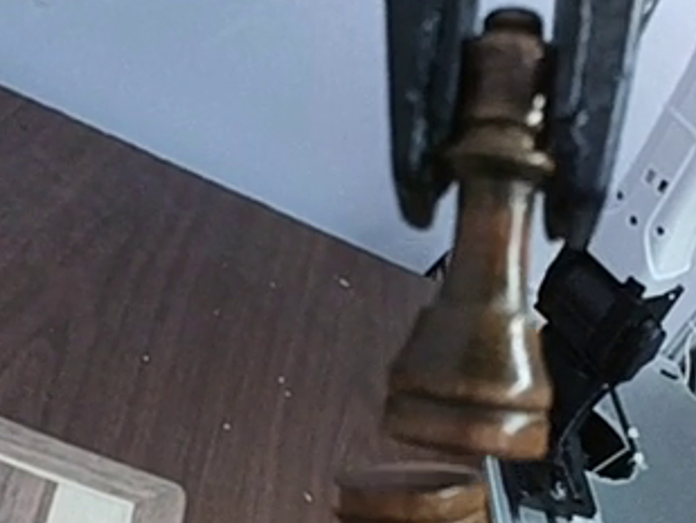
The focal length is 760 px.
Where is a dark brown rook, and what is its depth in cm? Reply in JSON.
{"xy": [469, 391], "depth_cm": 7.1}
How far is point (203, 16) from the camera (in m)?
0.609
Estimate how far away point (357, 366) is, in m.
0.505
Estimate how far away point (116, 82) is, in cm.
62.8
